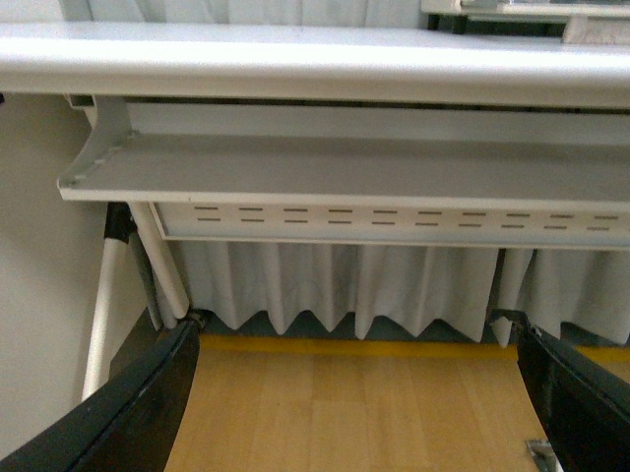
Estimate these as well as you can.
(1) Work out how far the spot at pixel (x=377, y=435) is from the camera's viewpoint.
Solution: Somewhere near 780 mm.
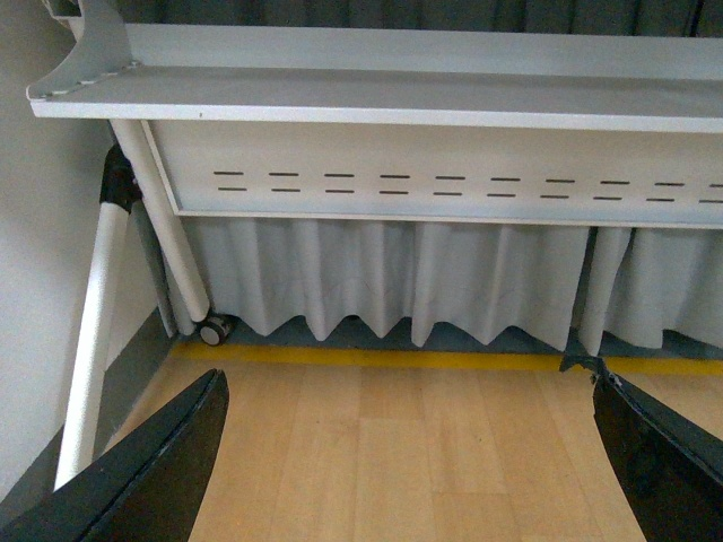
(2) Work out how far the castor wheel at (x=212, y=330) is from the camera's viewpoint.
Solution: Somewhere near 928 mm.
